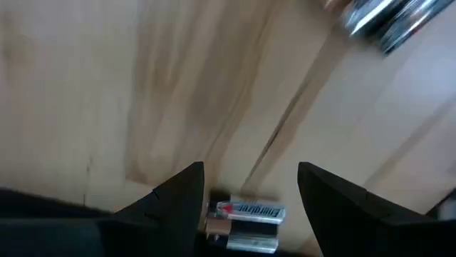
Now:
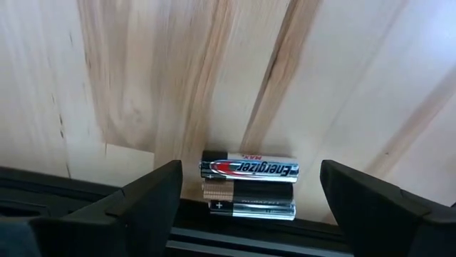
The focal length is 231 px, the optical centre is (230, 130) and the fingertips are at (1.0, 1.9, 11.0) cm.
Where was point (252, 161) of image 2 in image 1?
[250, 204]
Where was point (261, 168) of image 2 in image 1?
[256, 209]
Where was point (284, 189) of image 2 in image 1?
[272, 227]
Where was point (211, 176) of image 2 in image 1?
[215, 214]
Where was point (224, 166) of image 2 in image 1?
[227, 207]
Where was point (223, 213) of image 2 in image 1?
[219, 244]
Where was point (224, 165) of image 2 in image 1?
[228, 206]
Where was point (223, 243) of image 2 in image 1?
out of view
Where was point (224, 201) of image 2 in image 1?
[222, 235]
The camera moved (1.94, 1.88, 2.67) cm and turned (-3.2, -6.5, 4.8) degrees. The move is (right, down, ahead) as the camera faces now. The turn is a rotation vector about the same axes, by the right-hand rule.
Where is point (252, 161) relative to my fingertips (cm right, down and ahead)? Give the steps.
In image 1: (250, 204)
Lens distortion: small
Without the rotation = (250, 204) rotated by (3.2, 6.5, -4.8) degrees = (282, 188)
Parallax in x = 282 − 252 = 30 px
Pixels from centre = 282 − 230 = 52 px
Depth = (focal length × move right − pixels from centre × move ahead) / parallax = (231 × 1.94 − 52 × 2.67) / 30 = (448.14 − 138.84) / 30 = 309.3 / 30 = 10.3 cm
Right of the camera = (x − centre x) × depth / focal length = (252 − 230) × 10.3 / 231 = 1.0 cm
Down from the camera = (y − centre y) × depth / focal length = (161 − 130) × 10.3 / 231 = 1.4 cm
Offset = (right, down, depth) − fingertips = (1.0, 1.4, 10.3) − (1.0, 1.9, 11.0) = (0.0, -0.5, -0.7) cm
Between the fingers? yes
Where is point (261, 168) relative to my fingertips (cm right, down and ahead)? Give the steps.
In image 1: (256, 209)
Lens distortion: small
Without the rotation = (256, 209) rotated by (3.2, 6.5, -4.8) degrees = (288, 193)
Parallax in x = 288 − 261 = 27 px
Pixels from centre = 288 − 230 = 58 px
Depth = (focal length × move right − pixels from centre × move ahead) / parallax = (231 × 1.94 − 58 × 2.67) / 27 = (448.14 − 154.86) / 27 = 293.28 / 27 = 10.9 cm
Right of the camera = (x − centre x) × depth / focal length = (261 − 230) × 10.9 / 231 = 1.5 cm
Down from the camera = (y − centre y) × depth / focal length = (168 − 130) × 10.9 / 231 = 1.8 cm
Offset = (right, down, depth) − fingertips = (1.5, 1.8, 10.9) − (1.0, 1.9, 11.0) = (0.5, -0.1, -0.1) cm
Between the fingers? yes
